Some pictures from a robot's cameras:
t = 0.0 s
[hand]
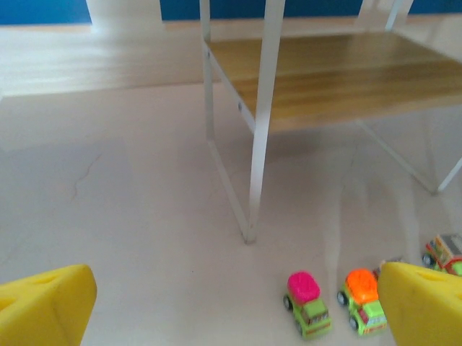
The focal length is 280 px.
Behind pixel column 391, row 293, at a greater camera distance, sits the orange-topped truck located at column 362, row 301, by 16.8 cm.
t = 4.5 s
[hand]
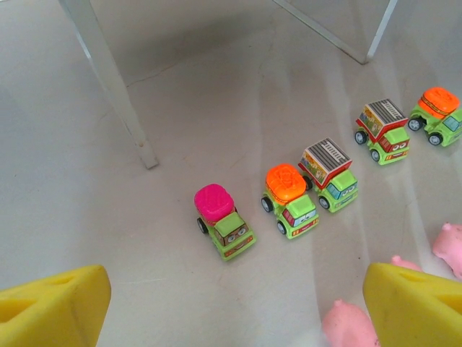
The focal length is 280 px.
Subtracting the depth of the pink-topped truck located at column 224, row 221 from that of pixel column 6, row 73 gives 14.5 cm.
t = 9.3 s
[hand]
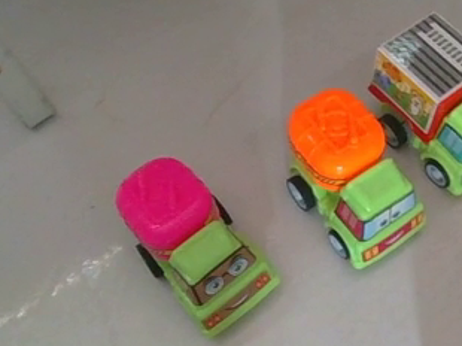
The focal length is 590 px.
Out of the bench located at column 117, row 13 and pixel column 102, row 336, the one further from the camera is the bench located at column 117, row 13.
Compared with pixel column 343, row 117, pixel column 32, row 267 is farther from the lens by 3.1 cm.
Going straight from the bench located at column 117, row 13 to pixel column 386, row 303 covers 16.7 cm.
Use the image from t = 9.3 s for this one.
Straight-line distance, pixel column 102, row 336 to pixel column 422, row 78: 13.1 cm.
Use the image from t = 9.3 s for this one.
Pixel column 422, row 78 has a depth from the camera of 17.9 cm.
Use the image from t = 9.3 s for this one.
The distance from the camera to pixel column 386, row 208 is 17.1 cm.
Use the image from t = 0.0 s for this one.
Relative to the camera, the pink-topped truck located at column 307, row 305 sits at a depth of 25.1 cm.
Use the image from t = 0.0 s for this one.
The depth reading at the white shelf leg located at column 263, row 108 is 21.7 cm.
